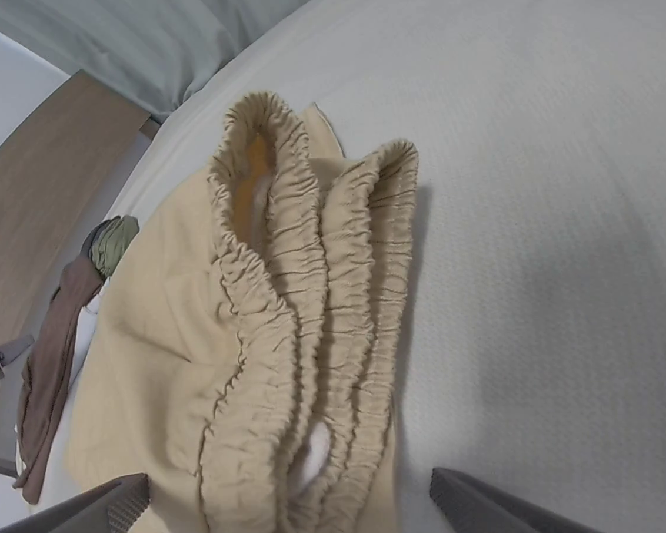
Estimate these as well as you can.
Tell me which of the point at <466, 473> and the point at <446, 118> sits nearer to the lens.
[A] the point at <446, 118> [B] the point at <466, 473>
B
Any idea how far the point at <42, 463> is from the point at <319, 65>?
[A] 177.3 centimetres [B] 63.0 centimetres [C] 125.6 centimetres [D] 88.9 centimetres
B
Say how much deeper the point at <77, 152> sits than the point at <42, 463>.
[A] 210.5 centimetres [B] 140.8 centimetres [C] 63.0 centimetres [D] 94.2 centimetres
C
Tell me: the point at <319, 65> or the point at <363, 73>, which is nearer the camera?
[A] the point at <319, 65> [B] the point at <363, 73>
B
For the log: distance between the point at <512, 119> and the point at <77, 152>?
[A] 131.7 centimetres [B] 511.7 centimetres [C] 259.6 centimetres
A
